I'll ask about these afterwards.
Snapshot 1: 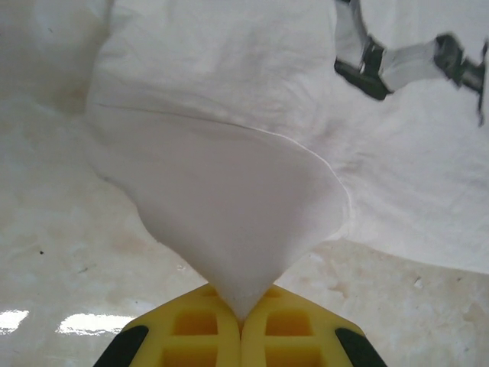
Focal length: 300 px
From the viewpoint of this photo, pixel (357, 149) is 29.6 cm away.
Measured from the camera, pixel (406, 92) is 32.2 cm away.
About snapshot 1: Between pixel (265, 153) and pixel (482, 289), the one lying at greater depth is pixel (482, 289).
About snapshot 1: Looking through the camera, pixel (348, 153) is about 29.3 cm away.
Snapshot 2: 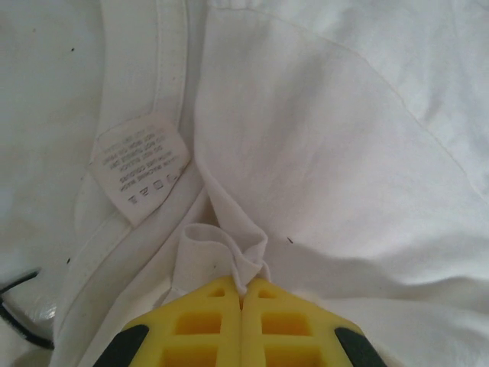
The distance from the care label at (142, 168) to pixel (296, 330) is 7.6 cm.
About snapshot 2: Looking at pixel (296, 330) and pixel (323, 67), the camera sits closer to pixel (296, 330).
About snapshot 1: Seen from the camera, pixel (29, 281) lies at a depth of 19.2 cm.
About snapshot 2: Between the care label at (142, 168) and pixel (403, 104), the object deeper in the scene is pixel (403, 104).
